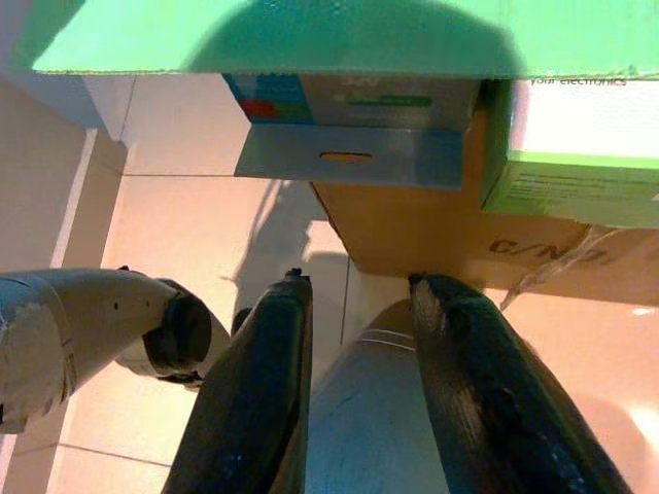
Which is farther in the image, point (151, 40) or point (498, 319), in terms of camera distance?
point (151, 40)

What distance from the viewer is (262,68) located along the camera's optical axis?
170 mm

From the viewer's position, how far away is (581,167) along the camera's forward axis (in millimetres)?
150

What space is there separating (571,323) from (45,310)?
2.221 feet

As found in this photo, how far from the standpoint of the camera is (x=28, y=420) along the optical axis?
0.752 ft

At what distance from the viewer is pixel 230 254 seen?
766 millimetres

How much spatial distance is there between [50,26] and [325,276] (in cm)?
56.3

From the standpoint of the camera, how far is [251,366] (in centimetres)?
6.3

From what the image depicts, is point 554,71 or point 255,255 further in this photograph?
point 255,255

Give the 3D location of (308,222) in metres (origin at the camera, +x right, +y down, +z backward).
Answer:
(-0.047, -0.049, -0.742)

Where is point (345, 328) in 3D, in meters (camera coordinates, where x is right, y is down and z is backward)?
(0.020, 0.135, -0.696)

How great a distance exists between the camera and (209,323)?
430mm

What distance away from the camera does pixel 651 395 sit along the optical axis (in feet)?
1.954

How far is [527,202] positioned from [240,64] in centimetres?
14.2

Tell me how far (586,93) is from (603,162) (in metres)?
0.027

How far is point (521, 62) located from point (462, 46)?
0.074ft

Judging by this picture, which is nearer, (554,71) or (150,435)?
(554,71)

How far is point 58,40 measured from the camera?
0.613 ft

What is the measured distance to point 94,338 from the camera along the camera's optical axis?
0.280 metres

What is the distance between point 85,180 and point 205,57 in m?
0.761

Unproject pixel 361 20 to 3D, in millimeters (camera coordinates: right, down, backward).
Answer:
(11, -95, -165)

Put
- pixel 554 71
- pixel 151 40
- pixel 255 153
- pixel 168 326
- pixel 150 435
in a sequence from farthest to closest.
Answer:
pixel 150 435, pixel 168 326, pixel 255 153, pixel 151 40, pixel 554 71

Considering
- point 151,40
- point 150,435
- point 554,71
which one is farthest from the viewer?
point 150,435
